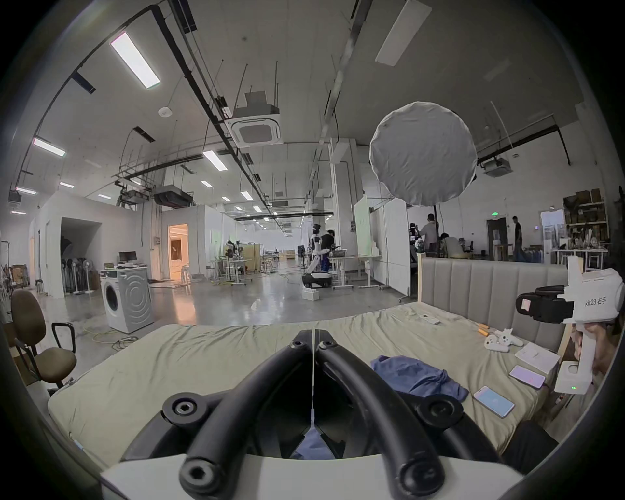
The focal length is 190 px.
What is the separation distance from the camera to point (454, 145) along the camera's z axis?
0.897m

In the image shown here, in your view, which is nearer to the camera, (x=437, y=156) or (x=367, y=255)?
(x=437, y=156)

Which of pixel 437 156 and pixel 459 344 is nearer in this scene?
pixel 459 344

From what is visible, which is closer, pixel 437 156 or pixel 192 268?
pixel 437 156

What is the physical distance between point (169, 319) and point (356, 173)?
274.66 inches

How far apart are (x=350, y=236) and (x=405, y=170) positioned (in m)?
5.079

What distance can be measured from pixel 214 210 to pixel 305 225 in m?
3.957

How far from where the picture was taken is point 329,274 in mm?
4487

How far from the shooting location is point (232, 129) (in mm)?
2751

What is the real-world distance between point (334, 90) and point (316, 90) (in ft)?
4.050

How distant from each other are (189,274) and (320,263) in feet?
16.237

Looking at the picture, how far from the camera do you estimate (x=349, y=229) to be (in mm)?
6291

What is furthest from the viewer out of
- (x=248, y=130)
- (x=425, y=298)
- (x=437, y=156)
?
(x=248, y=130)

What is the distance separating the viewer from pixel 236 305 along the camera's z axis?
3.257m

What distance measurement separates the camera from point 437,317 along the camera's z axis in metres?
0.939

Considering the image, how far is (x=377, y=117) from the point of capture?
15.583 ft

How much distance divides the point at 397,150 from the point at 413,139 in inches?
5.92

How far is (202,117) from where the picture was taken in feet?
12.956

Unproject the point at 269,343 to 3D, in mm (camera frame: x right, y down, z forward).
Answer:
(-231, 488, 883)

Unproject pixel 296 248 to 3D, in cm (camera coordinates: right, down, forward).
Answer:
(-69.6, -10.7, 775.8)

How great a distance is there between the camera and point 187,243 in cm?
634.0

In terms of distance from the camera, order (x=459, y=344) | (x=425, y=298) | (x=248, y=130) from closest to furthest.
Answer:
(x=459, y=344), (x=425, y=298), (x=248, y=130)

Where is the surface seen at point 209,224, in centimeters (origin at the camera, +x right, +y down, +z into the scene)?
(-415.4, -105.8, 666.4)
